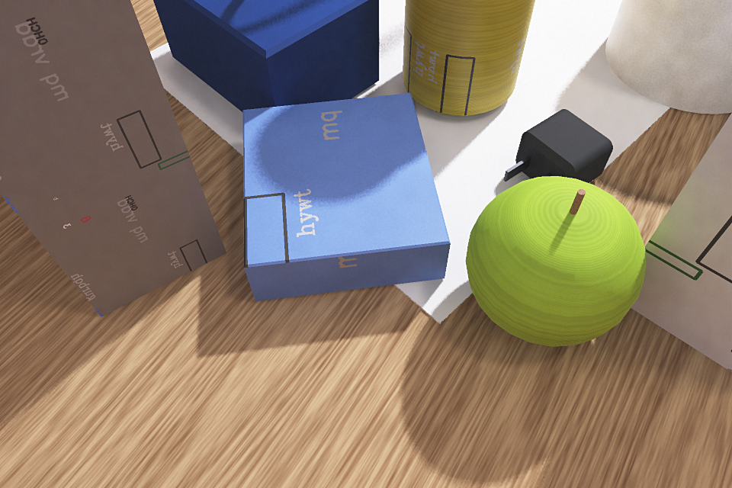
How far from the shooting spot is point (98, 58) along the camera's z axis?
6.48 inches

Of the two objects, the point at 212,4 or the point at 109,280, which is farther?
the point at 212,4

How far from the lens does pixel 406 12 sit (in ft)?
0.916

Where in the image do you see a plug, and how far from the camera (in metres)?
[562,149], 0.257 metres

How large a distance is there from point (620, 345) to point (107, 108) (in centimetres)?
20.4

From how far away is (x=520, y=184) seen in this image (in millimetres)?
212

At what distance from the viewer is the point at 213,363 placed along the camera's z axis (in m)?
0.228

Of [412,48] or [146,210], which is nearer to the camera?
[146,210]

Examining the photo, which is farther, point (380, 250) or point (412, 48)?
point (412, 48)

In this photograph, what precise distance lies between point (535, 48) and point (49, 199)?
270 millimetres

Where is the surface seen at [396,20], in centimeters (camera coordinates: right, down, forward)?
(1.9, -13.7, 35.6)

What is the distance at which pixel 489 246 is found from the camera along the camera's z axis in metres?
0.201

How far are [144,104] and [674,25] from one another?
24.5cm

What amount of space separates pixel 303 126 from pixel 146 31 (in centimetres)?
16.1

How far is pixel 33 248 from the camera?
26.3 cm

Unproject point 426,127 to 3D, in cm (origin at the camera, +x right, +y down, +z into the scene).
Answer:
(3.2, -6.0, 30.1)

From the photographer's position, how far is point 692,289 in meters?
0.209

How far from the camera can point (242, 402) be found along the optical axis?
21.9cm
